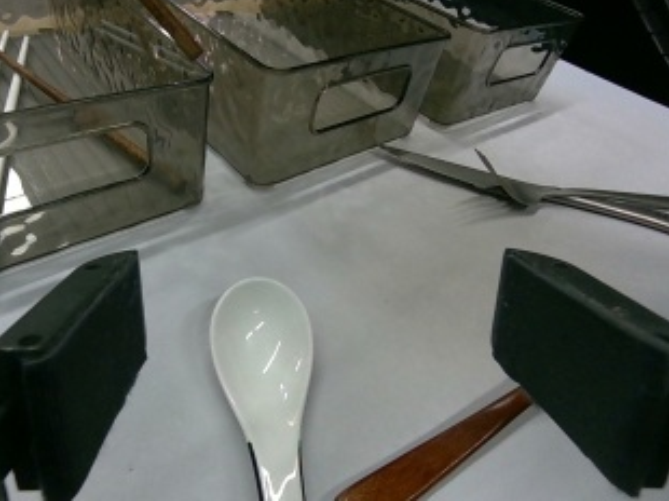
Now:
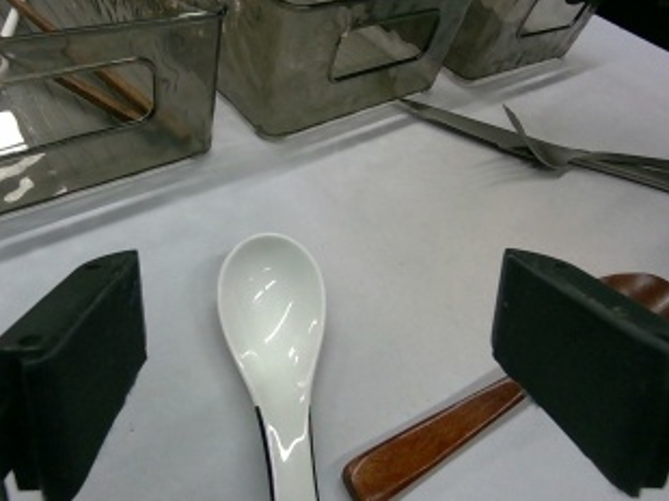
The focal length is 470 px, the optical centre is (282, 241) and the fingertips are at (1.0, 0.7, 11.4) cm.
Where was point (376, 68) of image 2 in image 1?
[355, 119]
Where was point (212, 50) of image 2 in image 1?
[201, 110]
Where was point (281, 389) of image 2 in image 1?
[272, 425]
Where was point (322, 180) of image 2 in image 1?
[308, 225]
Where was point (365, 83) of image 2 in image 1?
[346, 133]
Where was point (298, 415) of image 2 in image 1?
[289, 450]
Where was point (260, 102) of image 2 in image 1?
[248, 154]
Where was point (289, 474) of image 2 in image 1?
out of view
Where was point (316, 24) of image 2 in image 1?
[296, 84]
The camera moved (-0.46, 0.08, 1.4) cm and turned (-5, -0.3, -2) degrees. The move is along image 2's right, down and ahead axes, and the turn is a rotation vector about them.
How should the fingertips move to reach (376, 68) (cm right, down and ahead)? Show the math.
Match in image 1: (355, 119)
Lens distortion: small, but the point shifts too little to triangulate reliably
Estimated depth ≈ 27.4 cm
Right of the camera = (x − centre x) × depth ÷ focal length = (376 − 282) × 27.4 ÷ 470 = 5.5 cm
Down from the camera = (y − centre y) × depth ÷ focal length = (68 − 241) × 27.4 ÷ 470 = -10.1 cm
Offset = (right, down, depth) − fingertips = (5.5, -10.1, 27.4) − (1.0, 0.7, 11.4) = (4.5, -10.8, 16.0) cm
If I closed now, would that point be between the fingertips? no
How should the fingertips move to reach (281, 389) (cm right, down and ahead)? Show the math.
Match in image 1: (272, 425)
Lens distortion: small
With the camera's turn undone = (272, 425) rotated by (5, 0.3, 2) degrees = (269, 379)
Disparity in x = 269 − 281 = -12 px
Pixels from centre = 269 − 282 = -13 px
Depth = (focal length × move right − pixels from centre × move ahead) ÷ disparity = (470 × (-0.46) − (-13) × 1.4) ÷ (-12) = (-216.2 − (-18.2)) ÷ (-12) = -198 ÷ (-12) = 16.5 cm
Right of the camera = (x − centre x) × depth ÷ focal length = (281 − 282) × 16.5 ÷ 470 = 0.0 cm
Down from the camera = (y − centre y) × depth ÷ focal length = (389 − 241) × 16.5 ÷ 470 = 5.2 cm
Offset = (right, down, depth) − fingertips = (0.0, 5.2, 16.5) − (1.0, 0.7, 11.4) = (-1.0, 4.5, 5.1) cm
If I closed now, would that point be between the fingertips? no
